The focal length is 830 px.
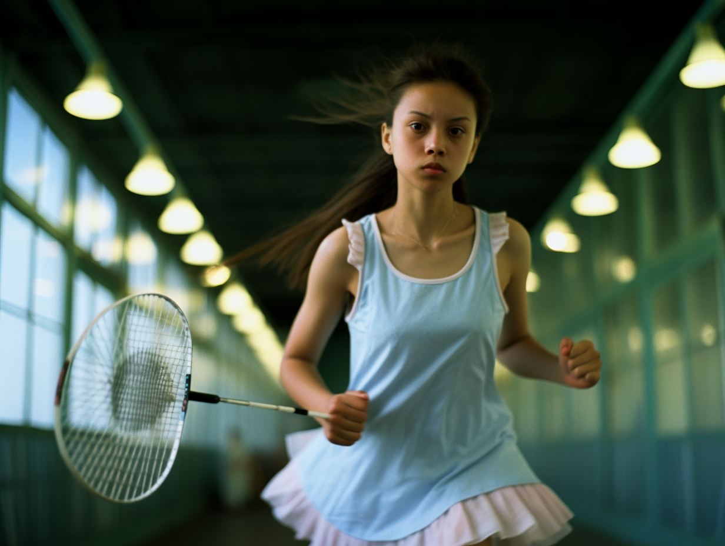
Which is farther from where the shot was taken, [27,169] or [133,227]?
[133,227]

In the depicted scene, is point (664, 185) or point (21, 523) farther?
point (664, 185)

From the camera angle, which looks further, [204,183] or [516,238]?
[204,183]

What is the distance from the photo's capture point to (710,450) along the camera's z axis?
5961mm

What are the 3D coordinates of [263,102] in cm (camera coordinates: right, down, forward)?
(-99, -172, 833)

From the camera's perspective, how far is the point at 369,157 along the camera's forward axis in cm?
224

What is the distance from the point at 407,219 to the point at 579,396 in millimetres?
8933

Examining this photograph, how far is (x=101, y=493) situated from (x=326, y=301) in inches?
27.1

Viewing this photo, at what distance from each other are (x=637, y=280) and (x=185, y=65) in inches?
184

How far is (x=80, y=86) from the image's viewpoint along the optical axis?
196 inches

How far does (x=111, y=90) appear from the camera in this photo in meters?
5.04

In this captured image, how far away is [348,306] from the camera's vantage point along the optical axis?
79.7 inches

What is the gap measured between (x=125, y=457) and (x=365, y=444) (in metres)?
0.51

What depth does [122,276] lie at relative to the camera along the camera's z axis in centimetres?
908

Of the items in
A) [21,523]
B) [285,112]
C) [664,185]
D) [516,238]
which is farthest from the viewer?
[285,112]

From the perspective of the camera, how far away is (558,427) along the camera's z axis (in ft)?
37.8

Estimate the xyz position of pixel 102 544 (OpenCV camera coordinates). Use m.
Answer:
(-2.52, 2.63, 8.00)

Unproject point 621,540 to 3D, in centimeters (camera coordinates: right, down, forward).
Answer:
(258, 267, 823)

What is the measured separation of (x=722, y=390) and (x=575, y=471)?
5.54m

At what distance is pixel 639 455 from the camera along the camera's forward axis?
7.92 metres

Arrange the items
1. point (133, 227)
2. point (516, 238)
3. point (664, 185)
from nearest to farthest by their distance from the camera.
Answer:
point (516, 238) < point (664, 185) < point (133, 227)

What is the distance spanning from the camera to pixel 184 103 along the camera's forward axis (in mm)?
8336

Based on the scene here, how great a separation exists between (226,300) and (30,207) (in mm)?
8319
